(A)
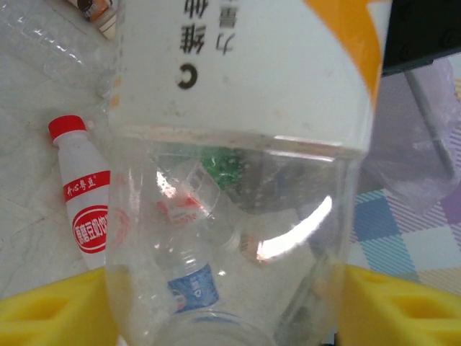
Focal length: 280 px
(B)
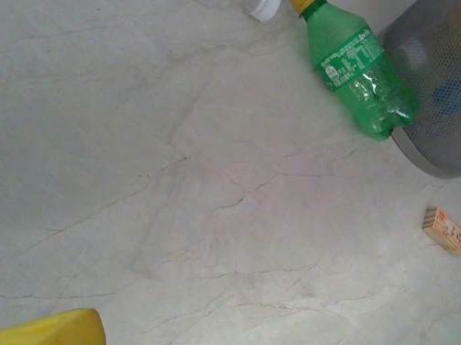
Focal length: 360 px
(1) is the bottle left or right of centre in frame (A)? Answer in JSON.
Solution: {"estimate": "left"}
